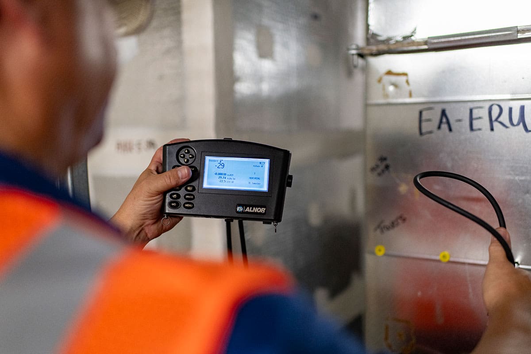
Between point (50, 159) and the blue lcd screen at (236, 173), the nearer to the camera turns out to be point (50, 159).
The depth of the black meter housing at (228, 180) is 91.2 cm.
The picture puts point (373, 204) at a depth of 122.6 cm.
